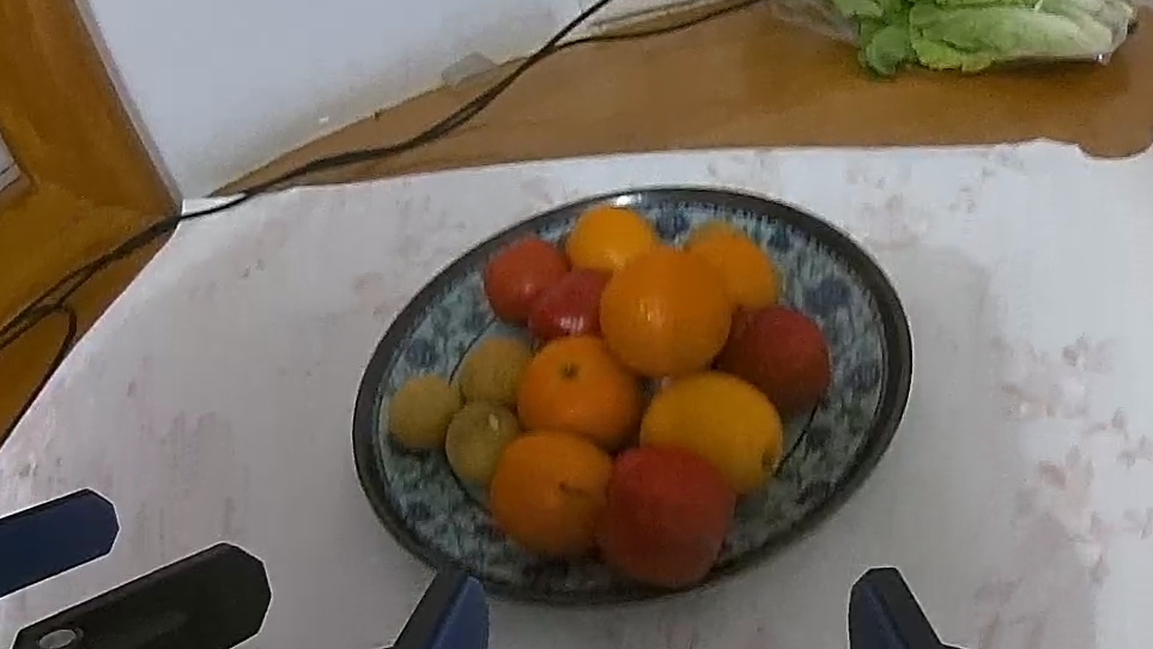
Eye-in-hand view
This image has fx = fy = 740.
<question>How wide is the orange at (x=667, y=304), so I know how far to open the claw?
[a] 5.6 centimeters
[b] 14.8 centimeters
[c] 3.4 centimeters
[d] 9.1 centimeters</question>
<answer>c</answer>
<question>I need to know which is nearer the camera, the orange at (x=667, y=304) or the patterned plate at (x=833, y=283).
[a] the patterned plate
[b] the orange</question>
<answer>b</answer>
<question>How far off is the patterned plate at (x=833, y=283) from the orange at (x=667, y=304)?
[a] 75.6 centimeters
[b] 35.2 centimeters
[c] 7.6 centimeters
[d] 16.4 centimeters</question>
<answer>c</answer>
